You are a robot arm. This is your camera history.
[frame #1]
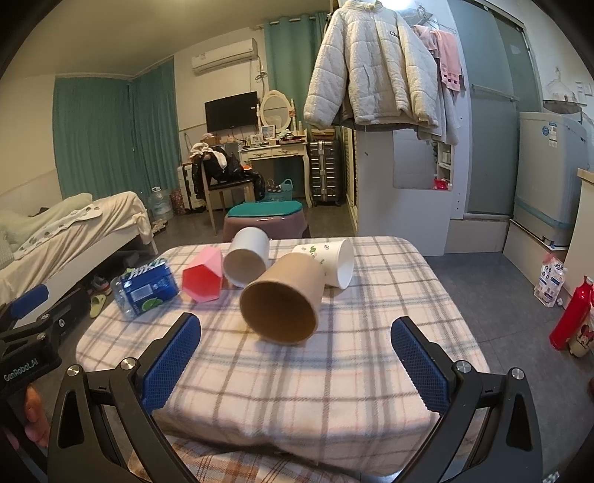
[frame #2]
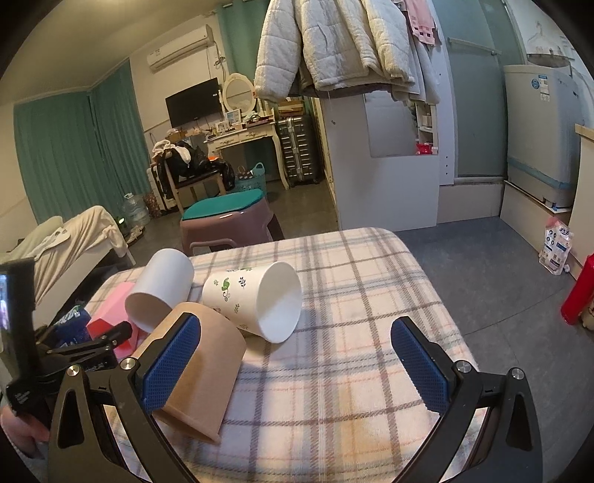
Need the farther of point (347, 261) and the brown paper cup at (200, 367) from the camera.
point (347, 261)
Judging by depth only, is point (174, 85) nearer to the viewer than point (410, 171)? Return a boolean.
false
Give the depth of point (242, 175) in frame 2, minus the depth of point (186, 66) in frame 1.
-33.2 centimeters
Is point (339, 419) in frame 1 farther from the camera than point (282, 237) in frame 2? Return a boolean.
false
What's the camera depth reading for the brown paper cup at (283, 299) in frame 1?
29.7 centimeters
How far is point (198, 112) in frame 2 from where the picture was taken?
217.1 centimeters
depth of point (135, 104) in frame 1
248.6 centimeters
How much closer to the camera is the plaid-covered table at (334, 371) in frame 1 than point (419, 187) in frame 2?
88.0 centimeters
